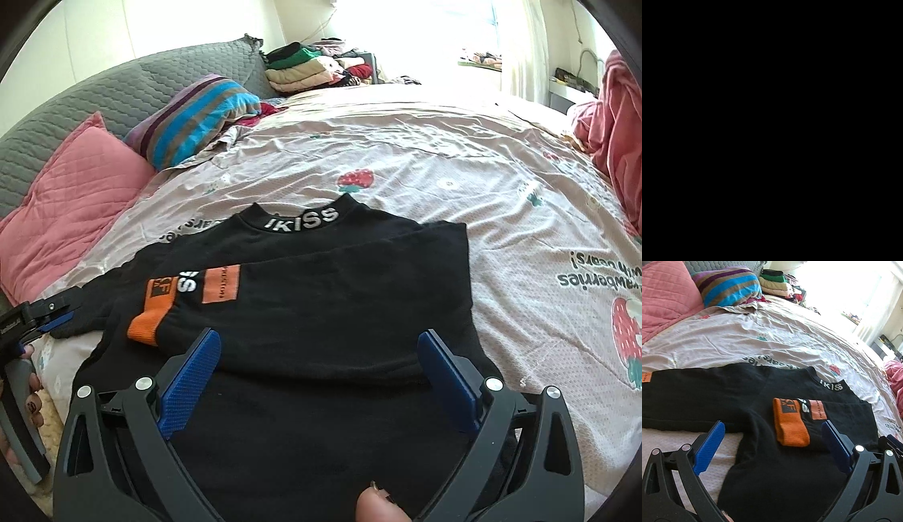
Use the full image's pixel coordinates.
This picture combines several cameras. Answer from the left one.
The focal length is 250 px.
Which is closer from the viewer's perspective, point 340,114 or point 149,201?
point 149,201

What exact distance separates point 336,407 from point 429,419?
0.207 feet

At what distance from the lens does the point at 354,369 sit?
0.161m

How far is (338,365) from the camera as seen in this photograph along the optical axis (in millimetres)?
169

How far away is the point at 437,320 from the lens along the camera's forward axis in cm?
17.4

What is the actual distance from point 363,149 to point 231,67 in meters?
1.380

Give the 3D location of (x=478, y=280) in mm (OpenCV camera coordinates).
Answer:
(155, 17, 203)

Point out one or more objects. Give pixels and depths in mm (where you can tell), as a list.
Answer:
- folded sleeve [189,281]: 252 mm
- bedsheet [594,263]

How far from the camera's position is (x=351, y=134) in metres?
0.509

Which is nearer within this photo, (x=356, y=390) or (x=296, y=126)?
(x=356, y=390)

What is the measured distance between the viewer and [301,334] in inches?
7.68

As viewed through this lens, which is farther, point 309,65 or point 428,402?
point 309,65

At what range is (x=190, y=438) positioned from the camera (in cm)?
13.0

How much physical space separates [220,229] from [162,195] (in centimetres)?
35.3

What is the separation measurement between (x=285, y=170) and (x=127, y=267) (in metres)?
0.333

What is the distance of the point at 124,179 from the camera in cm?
57.2

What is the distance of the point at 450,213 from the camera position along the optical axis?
11.01 inches

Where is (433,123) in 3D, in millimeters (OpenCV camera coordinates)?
(288, -351, 499)
